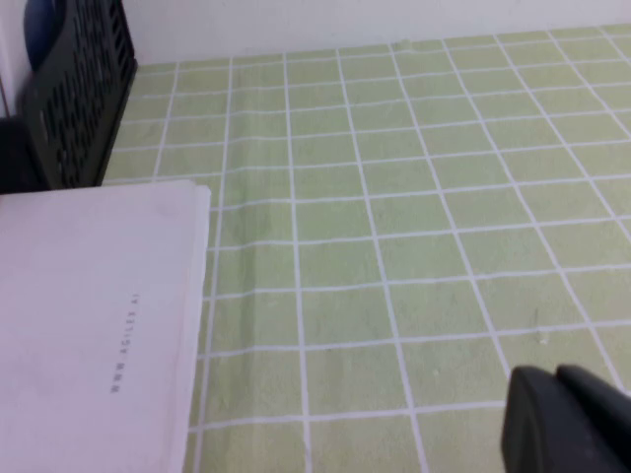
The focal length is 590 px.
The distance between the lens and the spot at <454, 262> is 13.4in.
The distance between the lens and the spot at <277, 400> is 11.1in.
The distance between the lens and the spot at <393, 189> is 15.3in.
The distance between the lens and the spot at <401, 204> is 14.9in.
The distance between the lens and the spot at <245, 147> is 17.0in.
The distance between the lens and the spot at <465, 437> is 10.4in.
